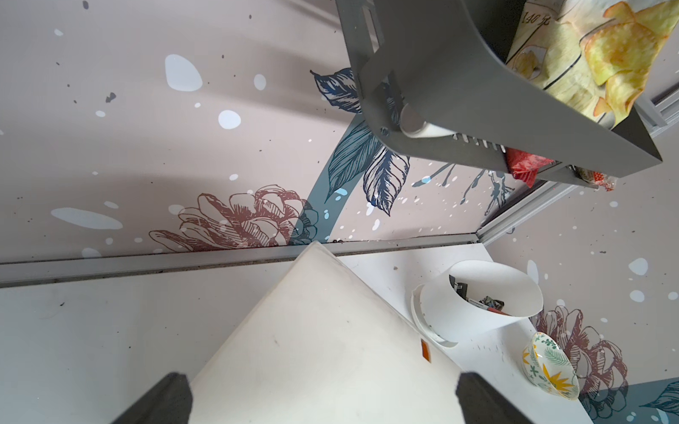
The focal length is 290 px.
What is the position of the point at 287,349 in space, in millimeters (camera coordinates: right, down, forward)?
(-27, 66, 144)

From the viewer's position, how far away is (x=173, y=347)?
325 mm

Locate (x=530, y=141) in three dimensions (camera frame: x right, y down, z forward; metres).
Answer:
(0.117, -0.041, 0.184)

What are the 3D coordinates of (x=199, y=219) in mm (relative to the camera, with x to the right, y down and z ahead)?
(-197, 10, 392)

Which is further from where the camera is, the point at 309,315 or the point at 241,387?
the point at 309,315

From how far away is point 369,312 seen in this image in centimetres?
18.8

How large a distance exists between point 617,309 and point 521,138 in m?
0.772

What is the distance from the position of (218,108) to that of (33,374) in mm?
300

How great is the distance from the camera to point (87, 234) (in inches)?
12.94

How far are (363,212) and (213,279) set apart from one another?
0.301 m

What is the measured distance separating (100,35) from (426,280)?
62.1 cm

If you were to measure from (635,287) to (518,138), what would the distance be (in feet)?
2.479

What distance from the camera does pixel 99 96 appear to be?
23.4 centimetres

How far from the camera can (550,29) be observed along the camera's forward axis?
20.5 centimetres

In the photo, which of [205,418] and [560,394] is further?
[560,394]

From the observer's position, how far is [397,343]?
184 mm

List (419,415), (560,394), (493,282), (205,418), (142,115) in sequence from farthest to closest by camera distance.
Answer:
(560,394)
(493,282)
(142,115)
(419,415)
(205,418)

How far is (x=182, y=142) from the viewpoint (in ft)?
0.978

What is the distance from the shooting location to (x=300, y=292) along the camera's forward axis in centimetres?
16.8

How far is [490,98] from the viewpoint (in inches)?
5.08

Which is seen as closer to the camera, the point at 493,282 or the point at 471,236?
the point at 493,282

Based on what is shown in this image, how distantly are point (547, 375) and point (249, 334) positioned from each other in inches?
29.95

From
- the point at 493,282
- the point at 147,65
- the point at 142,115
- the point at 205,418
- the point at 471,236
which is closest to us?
the point at 205,418
